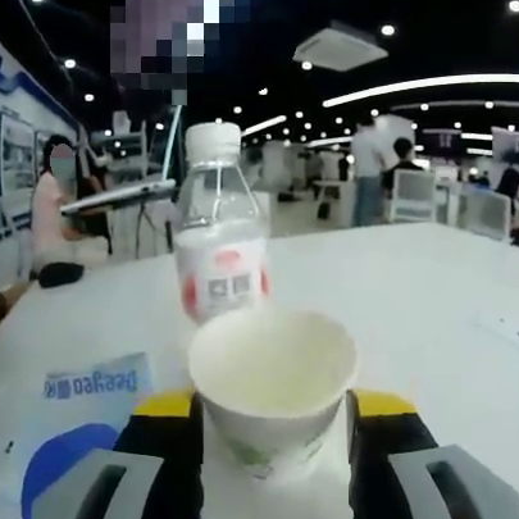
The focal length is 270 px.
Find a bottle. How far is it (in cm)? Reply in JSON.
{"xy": [222, 227], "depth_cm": 14.3}
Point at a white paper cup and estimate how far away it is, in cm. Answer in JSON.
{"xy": [273, 372], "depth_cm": 11.6}
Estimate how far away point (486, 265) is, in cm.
42.8
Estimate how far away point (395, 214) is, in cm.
246.2
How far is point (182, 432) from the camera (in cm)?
7.0
